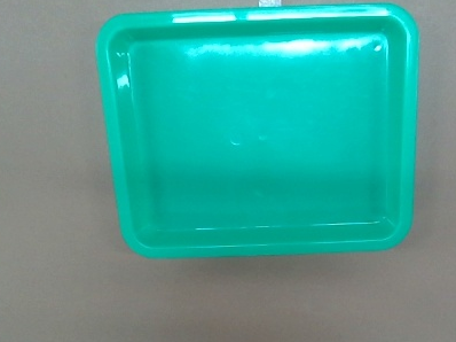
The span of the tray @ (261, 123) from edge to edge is 32.9 centimeters.
